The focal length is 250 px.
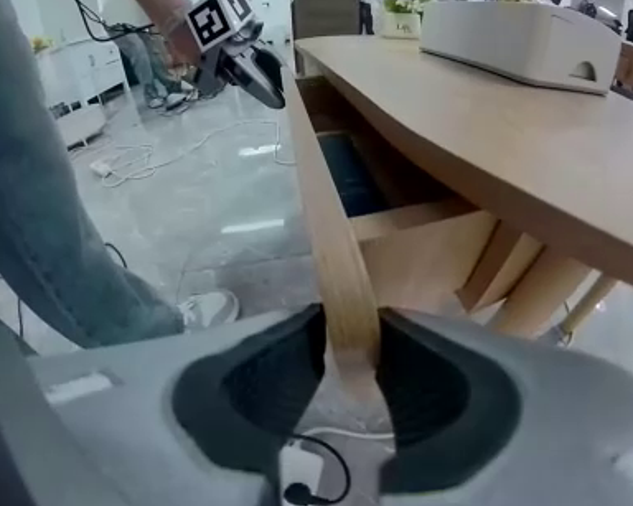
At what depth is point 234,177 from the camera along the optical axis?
3.016 feet

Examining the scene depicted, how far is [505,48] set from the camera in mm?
163

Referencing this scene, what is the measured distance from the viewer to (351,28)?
132.0 cm

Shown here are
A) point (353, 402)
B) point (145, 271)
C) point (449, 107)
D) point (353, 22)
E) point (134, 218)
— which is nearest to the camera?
point (449, 107)

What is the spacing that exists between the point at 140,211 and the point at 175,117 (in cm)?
106.2

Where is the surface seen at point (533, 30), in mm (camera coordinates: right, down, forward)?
(209, -200, 121)

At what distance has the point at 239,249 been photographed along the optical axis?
68.9 cm

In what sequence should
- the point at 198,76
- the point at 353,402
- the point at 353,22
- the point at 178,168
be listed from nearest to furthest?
the point at 198,76, the point at 353,402, the point at 178,168, the point at 353,22

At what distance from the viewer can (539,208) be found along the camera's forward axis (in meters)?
0.072

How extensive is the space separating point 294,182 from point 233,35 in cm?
62.2

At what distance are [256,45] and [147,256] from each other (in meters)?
0.655

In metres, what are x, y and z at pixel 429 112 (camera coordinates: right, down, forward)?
(0.064, -0.077, 0.116)

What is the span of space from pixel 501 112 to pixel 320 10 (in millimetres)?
1913

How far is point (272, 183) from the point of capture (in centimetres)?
87.0

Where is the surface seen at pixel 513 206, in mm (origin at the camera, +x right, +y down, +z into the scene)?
(76, -14, 78)

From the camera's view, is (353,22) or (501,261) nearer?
(501,261)

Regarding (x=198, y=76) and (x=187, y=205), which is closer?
(x=198, y=76)

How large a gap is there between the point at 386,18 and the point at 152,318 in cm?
94.0

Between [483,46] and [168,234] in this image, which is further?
[168,234]

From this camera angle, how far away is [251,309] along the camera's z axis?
0.575 metres

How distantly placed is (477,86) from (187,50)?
1.264 ft

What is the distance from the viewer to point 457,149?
8.9cm

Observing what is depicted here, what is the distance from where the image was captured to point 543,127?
0.101 meters
